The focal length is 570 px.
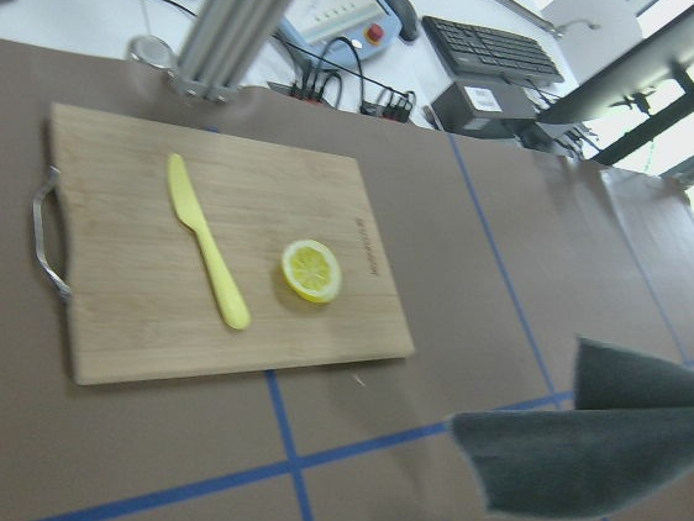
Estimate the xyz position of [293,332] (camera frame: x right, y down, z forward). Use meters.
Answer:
(-0.049, 0.066, 0.524)

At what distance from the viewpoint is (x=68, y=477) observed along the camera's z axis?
0.384 meters

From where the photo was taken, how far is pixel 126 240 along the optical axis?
0.469 m

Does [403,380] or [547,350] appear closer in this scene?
[403,380]

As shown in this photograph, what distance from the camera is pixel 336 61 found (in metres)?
0.890

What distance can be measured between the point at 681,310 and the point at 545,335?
17.20 inches

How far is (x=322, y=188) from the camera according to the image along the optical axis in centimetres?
63.2

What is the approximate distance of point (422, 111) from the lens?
1039 millimetres

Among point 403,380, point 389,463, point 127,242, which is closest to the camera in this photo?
point 127,242

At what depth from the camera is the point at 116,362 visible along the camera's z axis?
42.2cm

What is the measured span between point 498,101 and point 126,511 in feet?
3.111

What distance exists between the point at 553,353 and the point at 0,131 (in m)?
0.674

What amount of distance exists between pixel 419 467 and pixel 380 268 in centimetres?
20.8

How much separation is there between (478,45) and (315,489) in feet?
3.541

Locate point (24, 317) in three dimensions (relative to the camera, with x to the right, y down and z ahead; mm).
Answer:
(-234, 42, 412)

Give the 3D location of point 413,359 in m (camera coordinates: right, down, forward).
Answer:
(0.071, 0.107, 0.616)

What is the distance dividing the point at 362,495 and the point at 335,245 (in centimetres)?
24.6

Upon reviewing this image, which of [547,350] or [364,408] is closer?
[364,408]

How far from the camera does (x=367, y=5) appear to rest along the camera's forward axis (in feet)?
3.366

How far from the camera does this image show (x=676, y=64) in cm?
98.3

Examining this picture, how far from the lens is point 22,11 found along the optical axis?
2.136 feet

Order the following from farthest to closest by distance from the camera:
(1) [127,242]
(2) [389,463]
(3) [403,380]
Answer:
(3) [403,380], (2) [389,463], (1) [127,242]

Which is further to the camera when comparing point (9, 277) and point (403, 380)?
point (403, 380)
